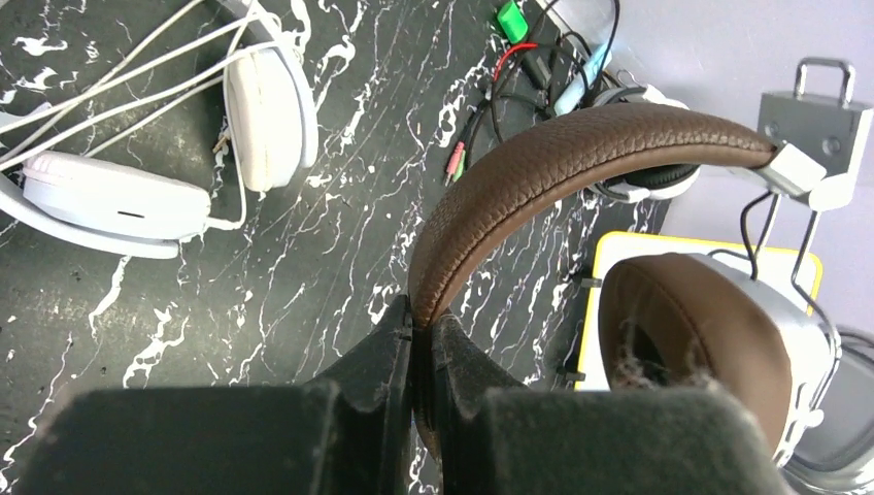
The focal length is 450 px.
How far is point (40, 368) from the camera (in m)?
0.288
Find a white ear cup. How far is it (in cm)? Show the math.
Pixel: (262, 105)
Edges: (253, 53), (277, 185)
Apparent size = √((277 - 253)² + (185 - 53)²) = 134 px
True size ≈ 8.3 cm
Depth = focal length × true size / apparent size = 450 × 8.3 / 134 = 27.9 cm
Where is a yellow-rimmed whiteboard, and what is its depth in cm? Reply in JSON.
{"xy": [620, 244], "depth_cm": 63.3}
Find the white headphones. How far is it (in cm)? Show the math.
Pixel: (123, 210)
Edges: (27, 224), (300, 64)
Apparent size = √((300 - 27)² + (224 - 64)²) = 316 px
True size ≈ 17.4 cm
Depth = focal length × true size / apparent size = 450 × 17.4 / 316 = 24.8 cm
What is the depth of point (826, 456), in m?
0.164
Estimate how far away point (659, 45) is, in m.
0.540
